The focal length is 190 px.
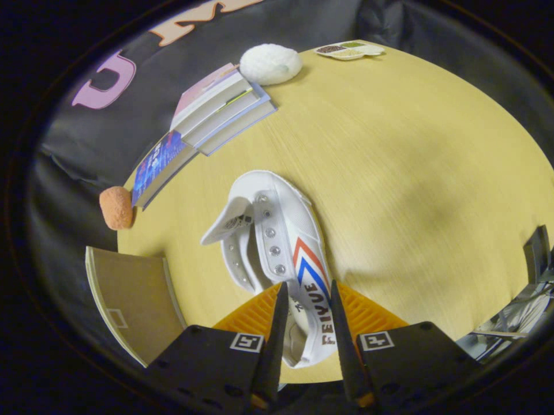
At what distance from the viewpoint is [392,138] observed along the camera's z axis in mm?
197

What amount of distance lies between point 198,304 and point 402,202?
0.354 metres

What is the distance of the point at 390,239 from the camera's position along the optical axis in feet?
0.556

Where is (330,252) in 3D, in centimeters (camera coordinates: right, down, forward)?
(5.8, 5.7, 19.6)

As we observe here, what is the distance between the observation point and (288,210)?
172 mm

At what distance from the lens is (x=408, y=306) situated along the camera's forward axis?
137 mm

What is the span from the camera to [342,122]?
0.770ft

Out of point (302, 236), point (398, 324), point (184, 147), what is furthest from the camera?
point (184, 147)

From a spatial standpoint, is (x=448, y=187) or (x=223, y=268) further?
(x=223, y=268)

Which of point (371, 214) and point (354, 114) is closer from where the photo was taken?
point (371, 214)

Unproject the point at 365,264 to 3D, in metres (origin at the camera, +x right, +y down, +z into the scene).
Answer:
(0.091, 0.070, 0.174)

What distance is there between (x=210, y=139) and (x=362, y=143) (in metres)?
0.258

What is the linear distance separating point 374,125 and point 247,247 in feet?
0.789

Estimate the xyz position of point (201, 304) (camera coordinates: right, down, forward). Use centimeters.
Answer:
(-13.8, 18.1, 26.3)

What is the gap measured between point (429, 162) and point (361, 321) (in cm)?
21.4

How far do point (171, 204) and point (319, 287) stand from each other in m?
0.353

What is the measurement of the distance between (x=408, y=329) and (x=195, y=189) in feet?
1.195

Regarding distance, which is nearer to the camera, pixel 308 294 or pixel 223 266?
pixel 308 294

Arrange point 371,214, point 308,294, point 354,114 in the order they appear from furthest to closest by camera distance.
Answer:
point 354,114 → point 371,214 → point 308,294

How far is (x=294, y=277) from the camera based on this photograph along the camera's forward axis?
14.7cm

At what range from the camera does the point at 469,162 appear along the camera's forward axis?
0.456ft

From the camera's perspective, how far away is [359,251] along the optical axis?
0.597 feet

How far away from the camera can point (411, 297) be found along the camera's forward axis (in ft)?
0.455
